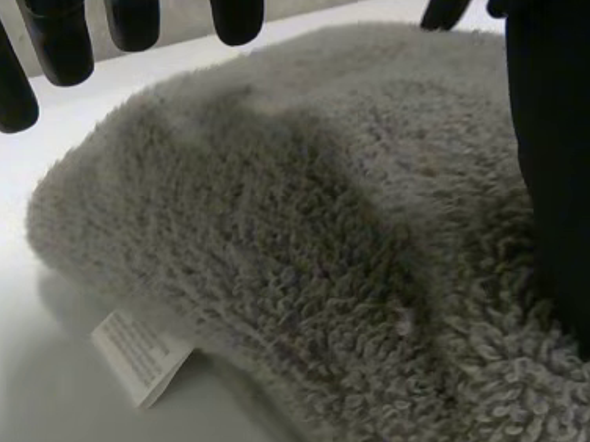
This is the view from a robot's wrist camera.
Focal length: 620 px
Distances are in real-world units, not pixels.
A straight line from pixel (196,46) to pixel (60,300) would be 15.7 inches long.
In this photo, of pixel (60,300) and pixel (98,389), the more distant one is pixel (60,300).
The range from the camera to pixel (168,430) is 10.7 inches.
